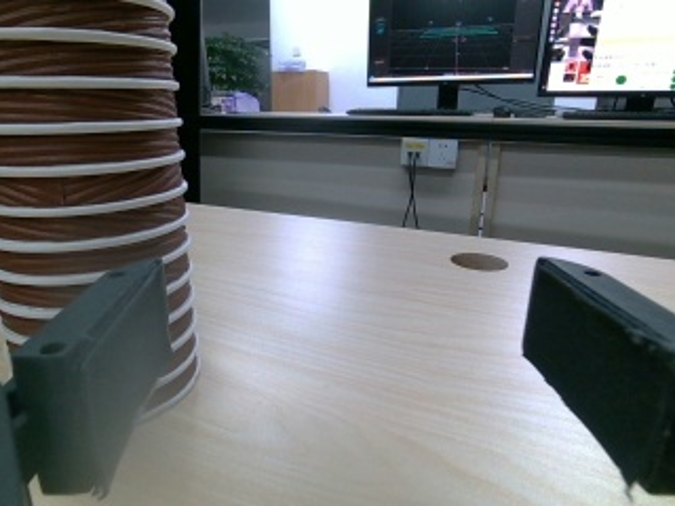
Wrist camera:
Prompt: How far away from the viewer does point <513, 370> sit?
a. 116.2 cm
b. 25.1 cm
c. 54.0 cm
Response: b

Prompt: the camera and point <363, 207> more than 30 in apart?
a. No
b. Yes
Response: b

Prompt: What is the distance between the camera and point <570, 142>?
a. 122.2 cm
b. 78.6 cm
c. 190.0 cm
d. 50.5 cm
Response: a

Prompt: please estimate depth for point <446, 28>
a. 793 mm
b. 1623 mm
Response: b

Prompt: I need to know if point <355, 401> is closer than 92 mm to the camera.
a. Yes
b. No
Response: b

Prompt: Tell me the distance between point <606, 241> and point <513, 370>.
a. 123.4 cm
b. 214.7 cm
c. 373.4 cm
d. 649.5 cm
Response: a

